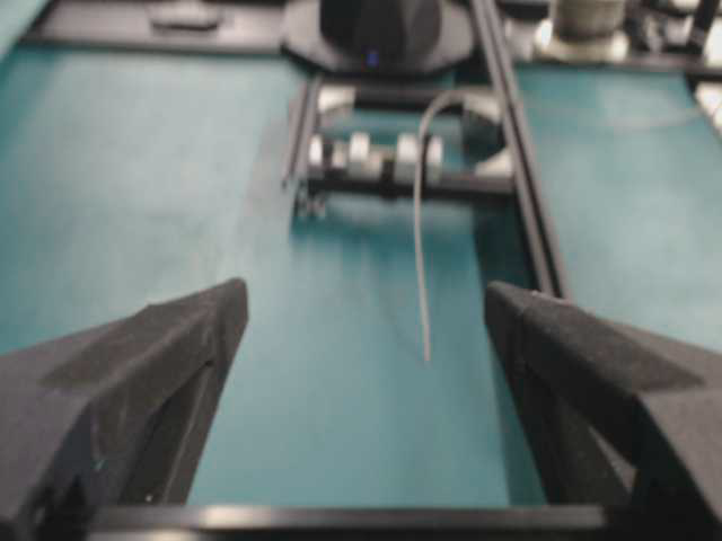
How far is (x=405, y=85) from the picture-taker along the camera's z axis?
721 millimetres

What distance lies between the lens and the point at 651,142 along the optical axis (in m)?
0.652

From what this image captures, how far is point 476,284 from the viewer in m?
0.499

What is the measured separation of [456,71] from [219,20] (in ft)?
0.896

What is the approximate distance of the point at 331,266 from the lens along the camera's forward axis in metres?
0.506

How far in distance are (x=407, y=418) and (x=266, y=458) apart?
8.3 cm

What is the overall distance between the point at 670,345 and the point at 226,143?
0.547m

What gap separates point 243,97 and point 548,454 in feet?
1.982

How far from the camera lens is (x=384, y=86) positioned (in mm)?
713

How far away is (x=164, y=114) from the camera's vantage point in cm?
65.7

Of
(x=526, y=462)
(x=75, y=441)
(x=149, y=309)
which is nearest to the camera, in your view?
(x=75, y=441)

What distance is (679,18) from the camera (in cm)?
86.1

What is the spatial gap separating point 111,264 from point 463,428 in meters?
0.265

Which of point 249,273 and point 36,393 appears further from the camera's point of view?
point 249,273

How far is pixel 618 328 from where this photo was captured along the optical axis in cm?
12.5

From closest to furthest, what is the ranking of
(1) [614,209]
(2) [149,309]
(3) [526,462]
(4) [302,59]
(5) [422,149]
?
(2) [149,309] < (3) [526,462] < (5) [422,149] < (1) [614,209] < (4) [302,59]

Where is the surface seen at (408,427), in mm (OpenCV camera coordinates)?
(34, 91, 405)

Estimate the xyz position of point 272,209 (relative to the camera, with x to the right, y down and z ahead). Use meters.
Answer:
(-0.059, -0.044, 0.554)

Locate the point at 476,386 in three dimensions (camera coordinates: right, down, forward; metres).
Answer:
(0.076, 0.072, 0.430)

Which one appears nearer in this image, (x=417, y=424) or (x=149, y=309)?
(x=149, y=309)

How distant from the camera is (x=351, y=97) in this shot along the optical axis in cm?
63.2

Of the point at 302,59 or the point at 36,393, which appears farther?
the point at 302,59

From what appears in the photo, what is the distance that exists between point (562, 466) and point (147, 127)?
1.895ft
